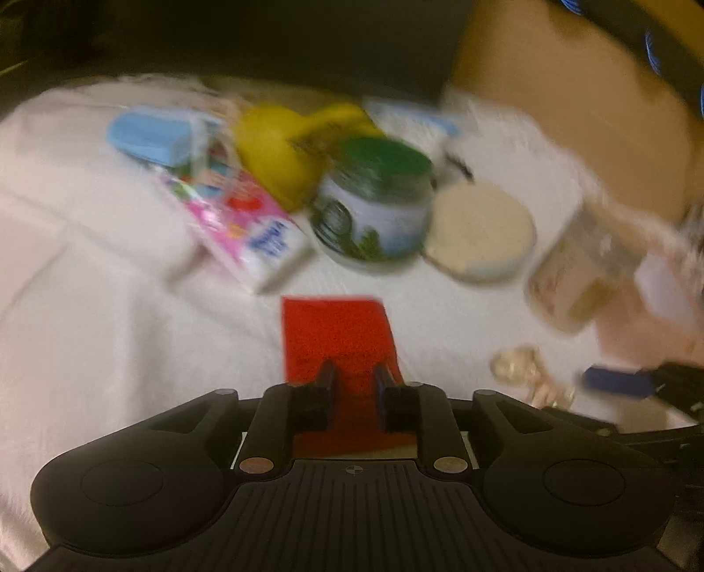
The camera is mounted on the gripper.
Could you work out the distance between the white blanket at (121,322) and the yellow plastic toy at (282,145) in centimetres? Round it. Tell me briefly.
~16 cm
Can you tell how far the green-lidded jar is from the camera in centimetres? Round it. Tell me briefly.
About 20 cm.
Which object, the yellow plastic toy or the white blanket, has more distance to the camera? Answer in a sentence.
The yellow plastic toy is the more distant one.
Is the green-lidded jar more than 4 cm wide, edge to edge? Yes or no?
Yes
